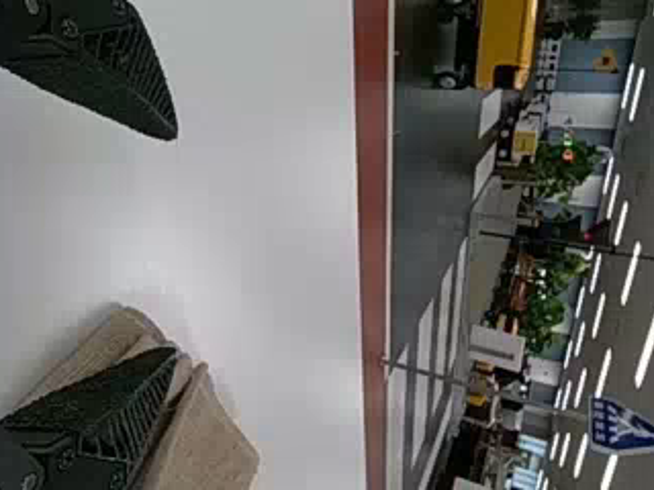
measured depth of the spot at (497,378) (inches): 322
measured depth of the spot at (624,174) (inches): 386
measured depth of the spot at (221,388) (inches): 16
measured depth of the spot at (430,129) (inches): 156
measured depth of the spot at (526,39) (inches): 133
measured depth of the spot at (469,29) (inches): 143
